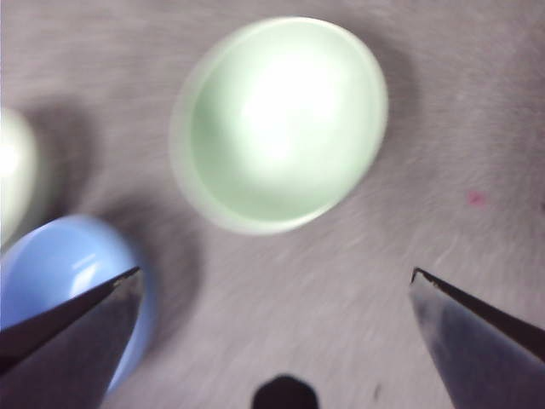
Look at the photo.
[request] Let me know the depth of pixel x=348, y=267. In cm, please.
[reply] 26.4
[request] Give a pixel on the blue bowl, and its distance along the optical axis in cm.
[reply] x=69, y=290, 32.7 centimetres
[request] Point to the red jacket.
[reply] Red jacket not found.
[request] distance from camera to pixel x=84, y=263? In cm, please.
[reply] 32.3
